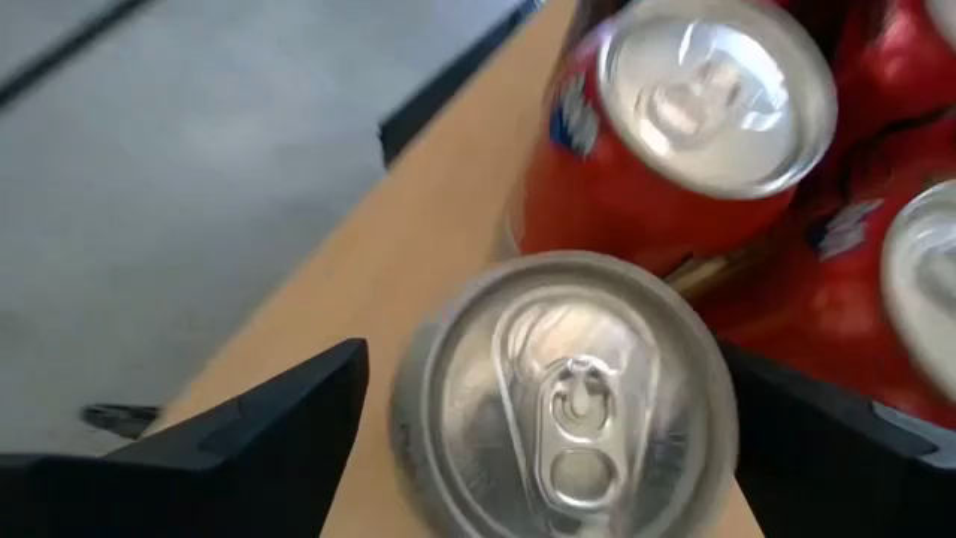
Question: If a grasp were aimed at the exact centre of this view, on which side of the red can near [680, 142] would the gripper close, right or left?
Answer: left

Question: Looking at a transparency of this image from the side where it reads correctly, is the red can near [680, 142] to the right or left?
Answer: right

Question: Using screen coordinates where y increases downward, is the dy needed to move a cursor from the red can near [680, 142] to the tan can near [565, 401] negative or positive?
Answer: positive

